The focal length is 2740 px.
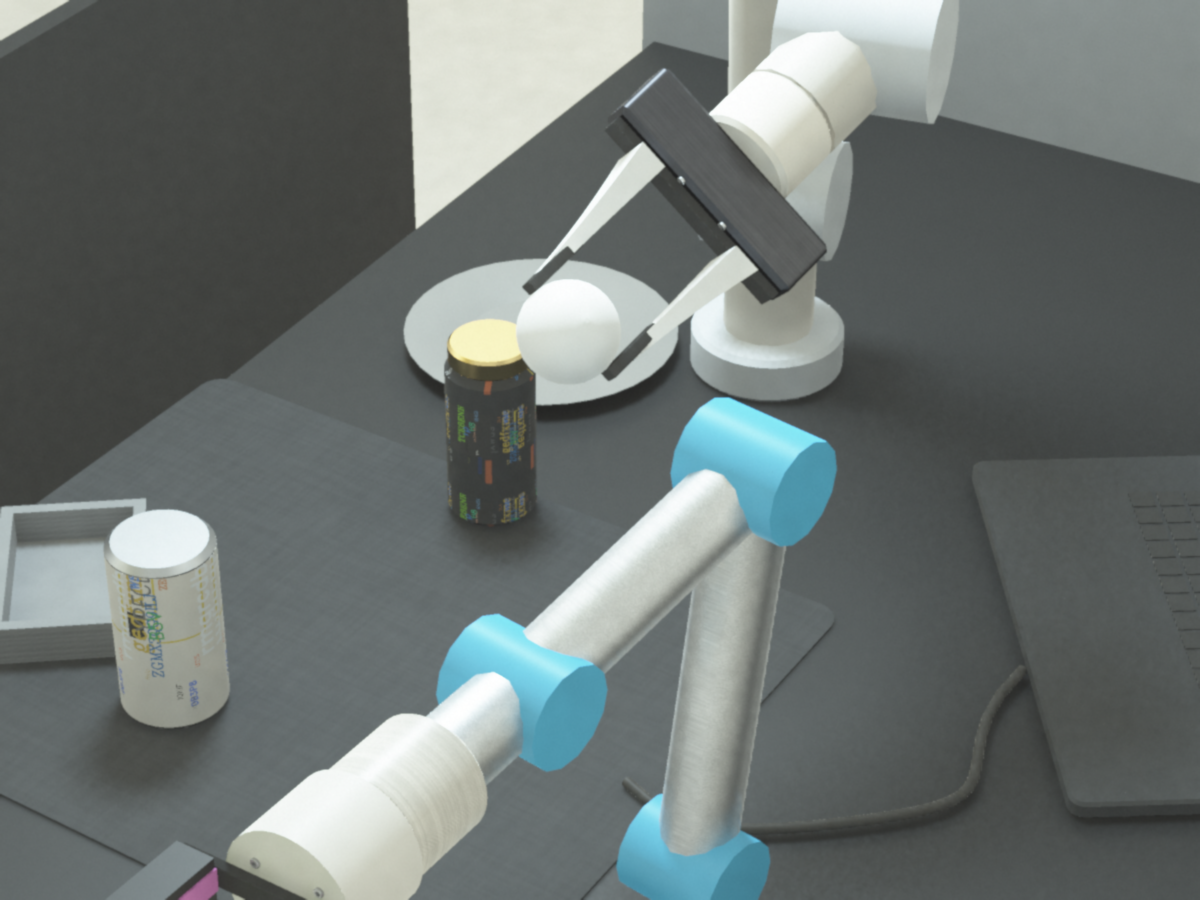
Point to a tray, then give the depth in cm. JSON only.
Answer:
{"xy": [57, 580], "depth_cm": 177.6}

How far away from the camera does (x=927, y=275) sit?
6.922 ft

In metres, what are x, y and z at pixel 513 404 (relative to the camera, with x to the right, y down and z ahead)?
(-0.056, -0.029, 1.776)

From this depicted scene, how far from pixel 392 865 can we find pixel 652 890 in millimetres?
282

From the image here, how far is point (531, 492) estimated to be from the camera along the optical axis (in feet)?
6.005

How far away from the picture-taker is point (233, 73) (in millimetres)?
2367

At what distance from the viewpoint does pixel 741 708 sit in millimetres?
1363

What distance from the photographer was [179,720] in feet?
5.417

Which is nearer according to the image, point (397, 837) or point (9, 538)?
point (397, 837)

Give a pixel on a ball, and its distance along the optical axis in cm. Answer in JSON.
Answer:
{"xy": [568, 332], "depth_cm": 145.6}

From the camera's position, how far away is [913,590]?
1.782 metres

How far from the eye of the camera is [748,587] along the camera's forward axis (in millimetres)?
1329

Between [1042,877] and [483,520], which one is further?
[483,520]

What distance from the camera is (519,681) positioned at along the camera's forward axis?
1.260m

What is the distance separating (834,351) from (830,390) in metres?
0.030

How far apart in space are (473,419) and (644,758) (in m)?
0.270

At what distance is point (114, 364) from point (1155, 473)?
0.924 metres

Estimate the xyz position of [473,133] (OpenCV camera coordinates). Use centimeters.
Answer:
(-16.9, -42.2, 365.4)

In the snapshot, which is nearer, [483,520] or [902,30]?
[902,30]
